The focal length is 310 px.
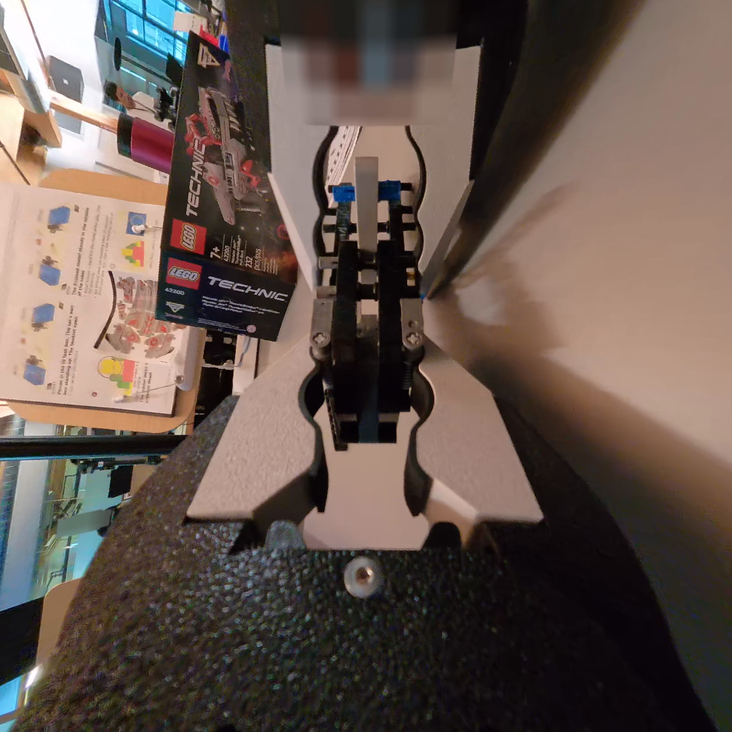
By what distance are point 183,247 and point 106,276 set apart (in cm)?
19.3

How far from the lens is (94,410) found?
40.5 centimetres

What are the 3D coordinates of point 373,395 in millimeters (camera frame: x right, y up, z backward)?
(3, -11, -113)

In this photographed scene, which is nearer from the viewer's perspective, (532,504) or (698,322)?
(532,504)

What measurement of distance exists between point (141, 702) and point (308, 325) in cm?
31.0

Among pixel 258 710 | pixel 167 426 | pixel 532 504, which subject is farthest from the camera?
pixel 167 426

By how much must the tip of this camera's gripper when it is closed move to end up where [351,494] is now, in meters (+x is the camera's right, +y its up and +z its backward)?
(-0.011, -0.110, -0.075)

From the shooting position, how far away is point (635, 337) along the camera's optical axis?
0.324ft

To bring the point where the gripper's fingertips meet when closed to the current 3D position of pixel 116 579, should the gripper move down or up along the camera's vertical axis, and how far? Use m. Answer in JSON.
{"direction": "down", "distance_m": 0.051}

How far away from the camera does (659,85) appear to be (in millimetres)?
101

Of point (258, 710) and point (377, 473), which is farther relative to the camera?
point (377, 473)

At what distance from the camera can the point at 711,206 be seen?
0.288 ft

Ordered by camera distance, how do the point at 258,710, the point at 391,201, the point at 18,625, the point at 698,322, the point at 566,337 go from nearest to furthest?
the point at 258,710, the point at 698,322, the point at 566,337, the point at 391,201, the point at 18,625

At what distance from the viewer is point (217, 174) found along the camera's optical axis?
1.103 ft

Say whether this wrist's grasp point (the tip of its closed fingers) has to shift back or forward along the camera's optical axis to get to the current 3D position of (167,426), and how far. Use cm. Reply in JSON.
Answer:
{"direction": "forward", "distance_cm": 26.2}

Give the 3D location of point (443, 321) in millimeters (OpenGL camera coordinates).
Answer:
(43, 25, -169)

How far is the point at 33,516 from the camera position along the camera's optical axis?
463.1 centimetres

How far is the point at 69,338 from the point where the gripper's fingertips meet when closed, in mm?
464

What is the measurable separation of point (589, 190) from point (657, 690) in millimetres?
139

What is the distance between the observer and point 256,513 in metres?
0.06

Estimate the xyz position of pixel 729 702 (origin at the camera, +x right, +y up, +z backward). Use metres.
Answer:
(0.090, -0.083, -0.076)

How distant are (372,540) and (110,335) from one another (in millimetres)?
429

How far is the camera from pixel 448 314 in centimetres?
16.6

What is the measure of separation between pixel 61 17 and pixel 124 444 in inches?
277.93

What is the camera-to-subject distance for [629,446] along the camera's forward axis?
0.320 ft

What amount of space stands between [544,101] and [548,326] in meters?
0.10

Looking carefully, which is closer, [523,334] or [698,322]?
[698,322]
